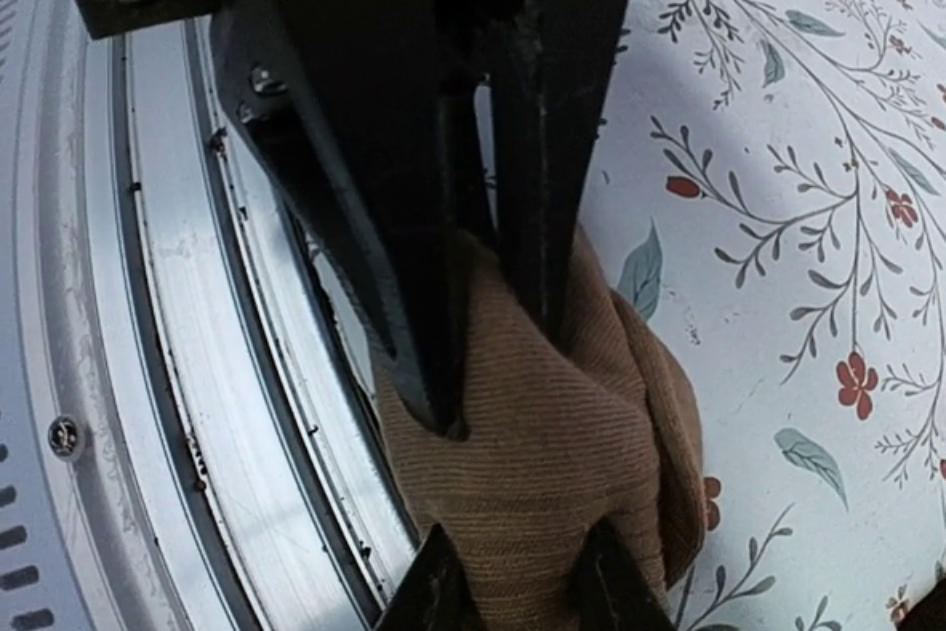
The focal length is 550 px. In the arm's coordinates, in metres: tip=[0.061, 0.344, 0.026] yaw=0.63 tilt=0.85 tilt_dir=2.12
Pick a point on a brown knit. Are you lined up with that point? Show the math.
Brown knit: pixel (585, 430)
Spot straight below the gripper: (521, 541)
Gap right in the image ≈ 0.009 m
Gap up in the image ≈ 0.019 m
Image right, in the arm's axes = (cos(yaw), sin(yaw)) = (cos(0.63), sin(0.63)) = (0.808, 0.589)
Image up, in the arm's axes = (-sin(yaw), cos(yaw)) = (-0.589, 0.808)
Move = gap right · image right + gap up · image up = 0.009 · (0.808, 0.589) + 0.019 · (-0.589, 0.808) = (-0.004, 0.021) m
New position = tip + move = (0.061, 0.344) + (-0.004, 0.021) = (0.057, 0.365) m
Length of the move = √((-0.004)² + 0.021²) = 0.021 m
Lined up (within 0.02 m)? 0.021 ≥ 0.02, so no
